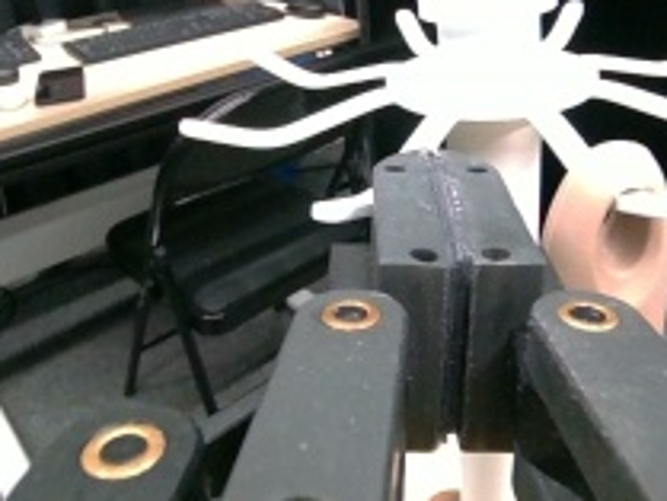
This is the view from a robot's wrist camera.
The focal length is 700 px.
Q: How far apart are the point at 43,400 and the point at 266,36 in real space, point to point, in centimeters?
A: 96 cm.
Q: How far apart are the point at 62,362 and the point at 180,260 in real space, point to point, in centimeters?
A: 66 cm.
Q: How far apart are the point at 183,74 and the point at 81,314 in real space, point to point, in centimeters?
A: 94 cm.
